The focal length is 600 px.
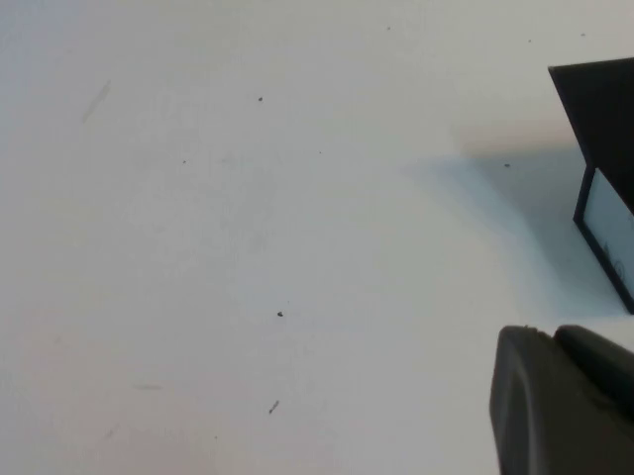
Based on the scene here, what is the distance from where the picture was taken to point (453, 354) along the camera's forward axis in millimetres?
282

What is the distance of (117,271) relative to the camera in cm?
35.8

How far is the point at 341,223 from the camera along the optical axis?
35.9 centimetres

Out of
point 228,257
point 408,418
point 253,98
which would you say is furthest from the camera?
point 253,98

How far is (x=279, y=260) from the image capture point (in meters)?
0.344

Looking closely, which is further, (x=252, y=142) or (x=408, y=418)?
(x=252, y=142)

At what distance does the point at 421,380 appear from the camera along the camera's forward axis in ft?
0.900

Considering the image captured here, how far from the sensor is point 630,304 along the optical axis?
282 millimetres

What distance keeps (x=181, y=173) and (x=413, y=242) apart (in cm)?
17.6

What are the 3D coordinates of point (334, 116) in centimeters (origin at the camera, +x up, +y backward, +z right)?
(9.6, -44.2, 1.6)

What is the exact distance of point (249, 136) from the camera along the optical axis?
440 mm

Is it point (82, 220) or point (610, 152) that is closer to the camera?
point (610, 152)

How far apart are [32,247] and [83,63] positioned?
0.825 feet

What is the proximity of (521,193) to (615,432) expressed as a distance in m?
0.296

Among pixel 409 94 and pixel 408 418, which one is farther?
pixel 409 94

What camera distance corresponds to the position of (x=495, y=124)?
15.92 inches

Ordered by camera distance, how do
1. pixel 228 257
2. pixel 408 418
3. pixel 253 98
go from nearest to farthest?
pixel 408 418 → pixel 228 257 → pixel 253 98

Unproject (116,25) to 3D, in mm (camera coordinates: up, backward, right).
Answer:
(226, -618, -201)

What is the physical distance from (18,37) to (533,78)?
51.5 centimetres

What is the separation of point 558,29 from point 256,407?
38.9 centimetres

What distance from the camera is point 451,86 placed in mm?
446

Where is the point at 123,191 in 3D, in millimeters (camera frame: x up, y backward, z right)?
(37, -414, -131)

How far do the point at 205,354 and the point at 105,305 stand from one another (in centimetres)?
7.5
